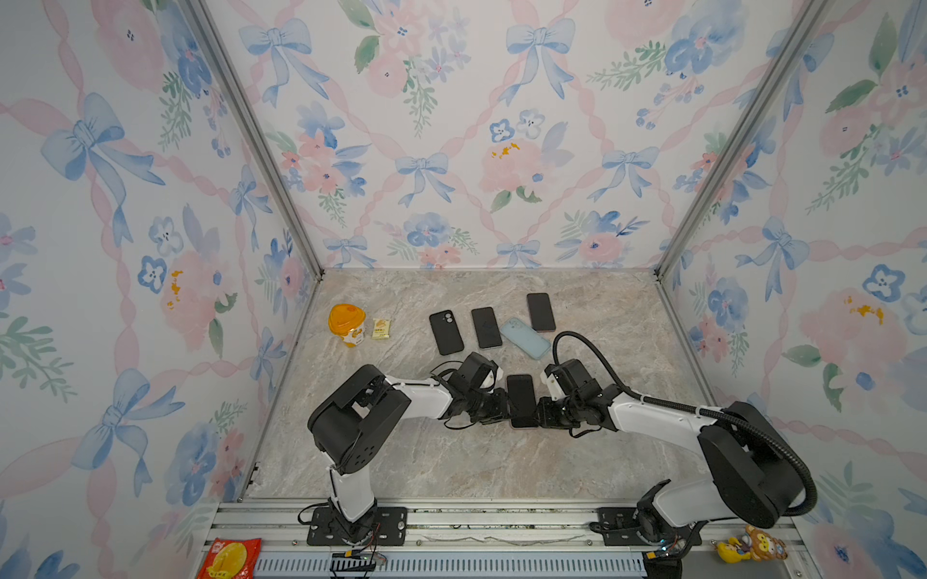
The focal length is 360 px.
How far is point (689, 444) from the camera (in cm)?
50.7
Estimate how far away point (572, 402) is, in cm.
76.2
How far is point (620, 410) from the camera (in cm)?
62.3
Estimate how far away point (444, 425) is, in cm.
79.5
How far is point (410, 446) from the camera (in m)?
0.868
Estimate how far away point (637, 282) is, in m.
1.207
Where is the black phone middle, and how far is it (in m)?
(487, 331), 1.091 m
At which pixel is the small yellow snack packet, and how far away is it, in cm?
(381, 326), 106.9 cm
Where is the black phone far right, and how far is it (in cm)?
(542, 319), 109.7 cm
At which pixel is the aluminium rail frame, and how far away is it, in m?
(560, 539), 0.746 m
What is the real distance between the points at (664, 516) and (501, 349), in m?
0.537
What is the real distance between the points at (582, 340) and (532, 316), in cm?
38.4
